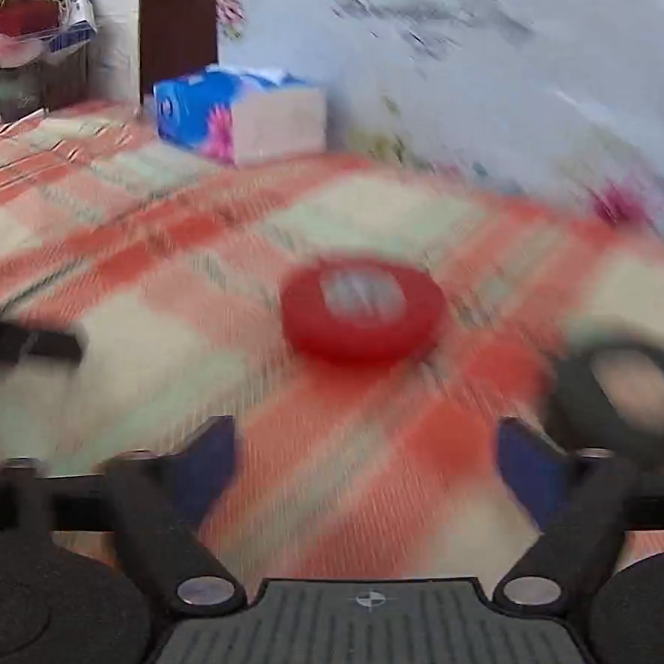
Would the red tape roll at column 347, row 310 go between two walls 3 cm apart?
nope
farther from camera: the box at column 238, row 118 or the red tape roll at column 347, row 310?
The box, it's more distant.
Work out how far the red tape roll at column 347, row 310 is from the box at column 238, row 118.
Estimated: 24 cm.
